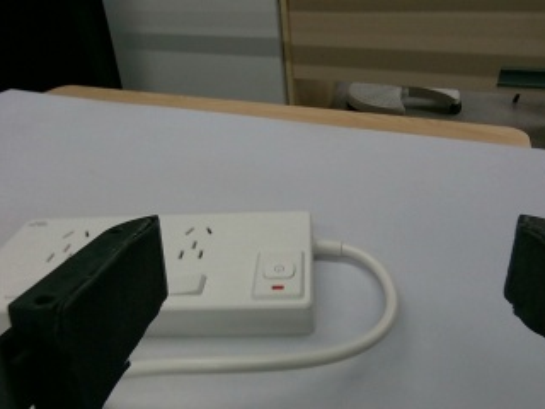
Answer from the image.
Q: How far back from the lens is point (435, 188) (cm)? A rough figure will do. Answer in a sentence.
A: From the lens, point (435, 188) is about 31 centimetres away.
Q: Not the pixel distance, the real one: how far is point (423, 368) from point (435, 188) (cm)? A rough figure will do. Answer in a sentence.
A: Going straight from point (423, 368) to point (435, 188) covers 17 centimetres.
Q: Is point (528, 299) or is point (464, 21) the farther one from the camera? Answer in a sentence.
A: From the camera's viewpoint, the farther of point (528, 299) and point (464, 21) is point (464, 21).
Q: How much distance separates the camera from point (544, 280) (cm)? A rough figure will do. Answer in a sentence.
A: In this image, the depth of point (544, 280) is roughly 7 centimetres.
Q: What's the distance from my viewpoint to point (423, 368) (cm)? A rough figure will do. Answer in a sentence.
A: The camera depth at point (423, 368) is 18 centimetres.
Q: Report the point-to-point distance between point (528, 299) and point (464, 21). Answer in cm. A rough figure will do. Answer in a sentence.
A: A straight line from point (528, 299) to point (464, 21) would be 137 centimetres long.
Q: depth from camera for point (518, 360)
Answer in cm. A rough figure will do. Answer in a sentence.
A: In this image, the depth of point (518, 360) is roughly 18 centimetres.
